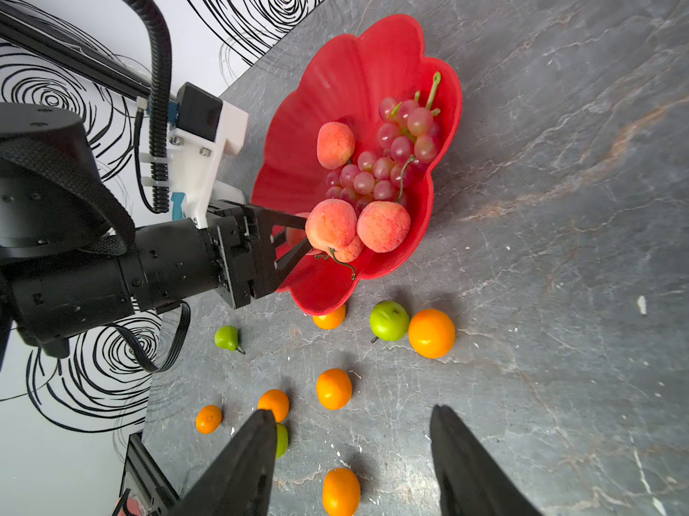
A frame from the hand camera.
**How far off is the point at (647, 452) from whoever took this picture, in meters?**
Roughly 0.140 m

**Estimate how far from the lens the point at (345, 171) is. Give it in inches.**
Roughly 10.0 in

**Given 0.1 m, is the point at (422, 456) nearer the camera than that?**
No

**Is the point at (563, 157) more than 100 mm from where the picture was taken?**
Yes

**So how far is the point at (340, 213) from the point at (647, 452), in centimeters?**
Roughly 21.3 cm

